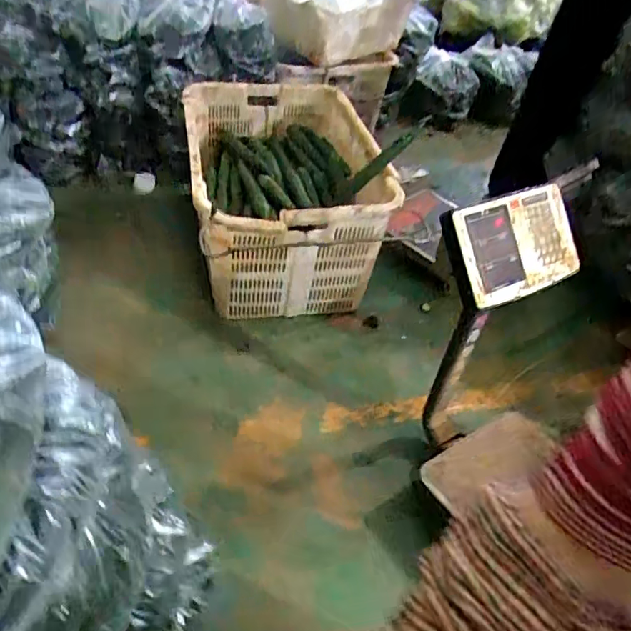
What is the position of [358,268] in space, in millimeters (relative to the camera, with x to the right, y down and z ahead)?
(110, -121, 1404)

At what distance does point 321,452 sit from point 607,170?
1.014 meters

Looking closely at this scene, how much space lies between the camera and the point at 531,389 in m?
1.382

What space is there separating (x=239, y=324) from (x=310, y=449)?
46.9 centimetres

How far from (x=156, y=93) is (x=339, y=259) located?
84.8cm

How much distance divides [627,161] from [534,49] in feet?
3.943

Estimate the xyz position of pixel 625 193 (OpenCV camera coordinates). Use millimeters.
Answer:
(798, -312, 1444)

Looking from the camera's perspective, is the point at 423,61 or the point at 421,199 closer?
the point at 421,199

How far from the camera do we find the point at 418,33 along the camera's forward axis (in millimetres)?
2128

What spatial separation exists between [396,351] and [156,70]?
3.604ft

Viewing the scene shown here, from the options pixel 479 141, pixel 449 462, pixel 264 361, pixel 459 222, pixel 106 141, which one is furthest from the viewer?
pixel 479 141

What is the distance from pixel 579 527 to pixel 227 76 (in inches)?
65.43

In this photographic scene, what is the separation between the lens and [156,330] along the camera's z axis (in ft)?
4.585

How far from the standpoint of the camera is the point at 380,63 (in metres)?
1.926

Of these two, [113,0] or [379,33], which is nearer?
[113,0]

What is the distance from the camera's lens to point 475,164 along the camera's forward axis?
213.5 cm

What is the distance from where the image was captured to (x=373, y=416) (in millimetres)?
1258

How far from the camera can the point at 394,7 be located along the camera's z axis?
6.152ft

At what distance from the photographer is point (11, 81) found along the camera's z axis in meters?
1.538

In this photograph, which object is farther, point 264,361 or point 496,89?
point 496,89

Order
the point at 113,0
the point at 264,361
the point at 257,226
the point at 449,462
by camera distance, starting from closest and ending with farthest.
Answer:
the point at 449,462 < the point at 257,226 < the point at 264,361 < the point at 113,0

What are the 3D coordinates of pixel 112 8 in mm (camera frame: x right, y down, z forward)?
(-579, -870, 1522)

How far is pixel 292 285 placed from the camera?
138.5 centimetres
